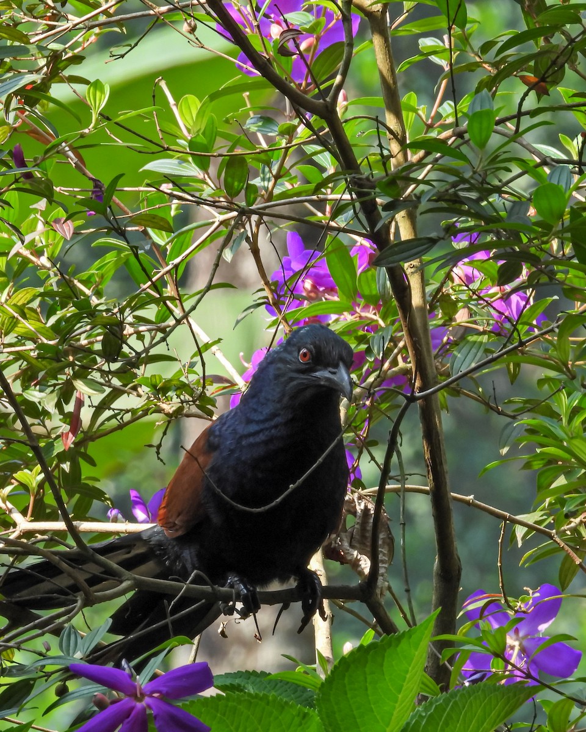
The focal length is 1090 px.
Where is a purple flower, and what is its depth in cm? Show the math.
Pixel: (522, 637)
Endpoints: (464, 607), (578, 662)
Span in the image = √((578 − 464)² + (662 − 607)²) = 127 px
Real span ≈ 8.0 cm
Depth = focal length × real span ÷ span in the image = 1090 × 8.0 ÷ 127 = 68.7 cm
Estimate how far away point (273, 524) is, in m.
0.83
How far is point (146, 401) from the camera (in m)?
0.85
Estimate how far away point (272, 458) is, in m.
0.84
